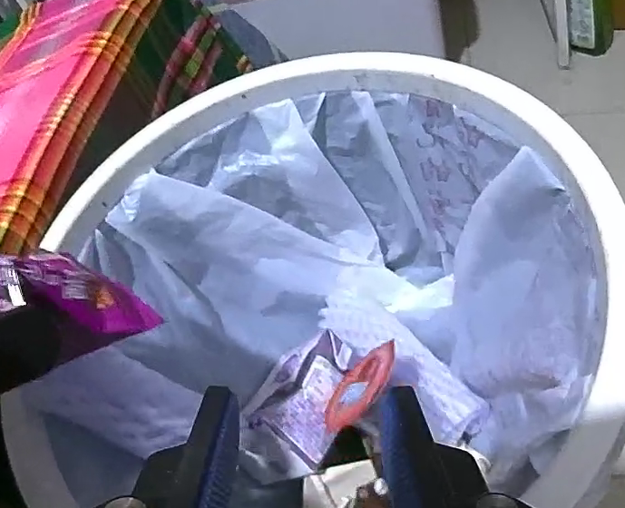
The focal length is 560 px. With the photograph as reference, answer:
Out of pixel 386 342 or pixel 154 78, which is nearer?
pixel 386 342

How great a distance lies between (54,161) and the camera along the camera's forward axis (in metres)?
0.259

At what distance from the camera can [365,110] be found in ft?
0.869

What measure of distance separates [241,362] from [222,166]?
11.2cm

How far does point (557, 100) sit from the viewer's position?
880mm

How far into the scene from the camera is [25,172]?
0.802 ft

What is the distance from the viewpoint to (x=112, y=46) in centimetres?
32.1

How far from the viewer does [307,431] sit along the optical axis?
0.829ft

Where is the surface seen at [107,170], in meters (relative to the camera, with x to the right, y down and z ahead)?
(-0.099, -0.041, 0.257)

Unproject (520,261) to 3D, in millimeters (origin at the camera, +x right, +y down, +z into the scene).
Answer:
(93, 3, 238)

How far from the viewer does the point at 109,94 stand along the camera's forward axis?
308 mm

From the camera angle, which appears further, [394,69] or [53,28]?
[53,28]

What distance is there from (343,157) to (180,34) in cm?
20.6

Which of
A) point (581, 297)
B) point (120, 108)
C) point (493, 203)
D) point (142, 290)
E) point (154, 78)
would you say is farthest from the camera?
point (154, 78)

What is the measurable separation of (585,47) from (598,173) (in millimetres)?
916

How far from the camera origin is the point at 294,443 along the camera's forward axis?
0.248 m

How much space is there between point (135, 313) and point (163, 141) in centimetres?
12.1

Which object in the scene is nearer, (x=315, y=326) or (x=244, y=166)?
(x=244, y=166)

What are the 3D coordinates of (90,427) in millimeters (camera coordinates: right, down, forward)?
(-91, 71, 208)

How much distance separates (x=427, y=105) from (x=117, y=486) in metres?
0.210

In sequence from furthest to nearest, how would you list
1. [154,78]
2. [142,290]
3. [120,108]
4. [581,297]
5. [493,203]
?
[154,78]
[120,108]
[142,290]
[493,203]
[581,297]

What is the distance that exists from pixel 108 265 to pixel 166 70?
18.4 cm

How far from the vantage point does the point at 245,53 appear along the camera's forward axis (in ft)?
1.610
